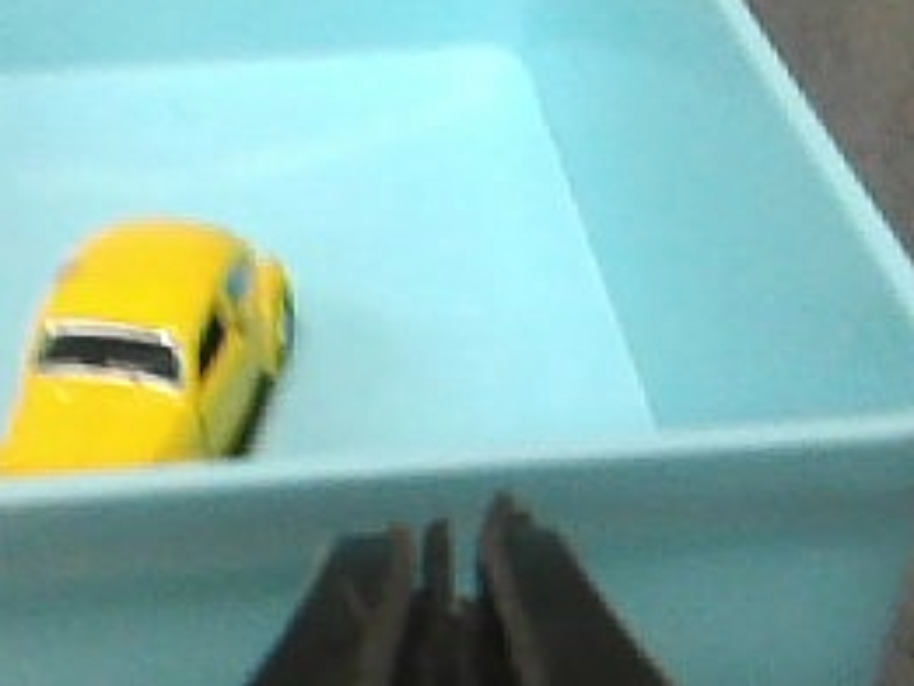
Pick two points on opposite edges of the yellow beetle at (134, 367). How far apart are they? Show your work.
Actual span ≈ 4.9 cm
Edges: (35, 323), (253, 419)
Apparent span = √((253 - 35)² + (419 - 323)²) = 238 px
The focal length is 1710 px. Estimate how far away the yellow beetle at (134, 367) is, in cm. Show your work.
Depth = focal length × actual span / apparent span = 1710 × 4.9 / 238 = 35.2 cm
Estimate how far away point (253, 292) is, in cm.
36.3
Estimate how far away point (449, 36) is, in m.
0.513
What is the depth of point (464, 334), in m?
0.396
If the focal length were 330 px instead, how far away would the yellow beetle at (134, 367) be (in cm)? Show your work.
Depth = focal length × actual span / apparent span = 330 × 4.9 / 238 = 6.8 cm
